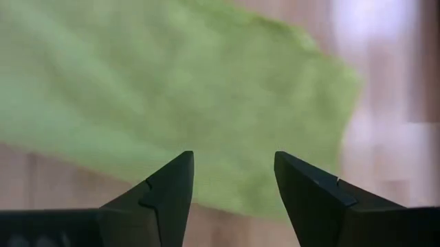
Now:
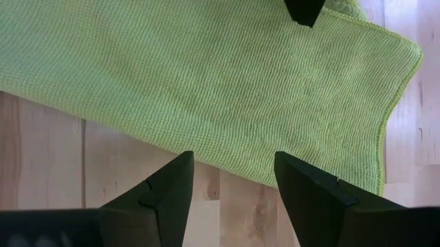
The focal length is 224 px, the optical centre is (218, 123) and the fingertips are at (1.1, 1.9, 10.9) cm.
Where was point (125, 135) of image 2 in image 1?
[79, 168]
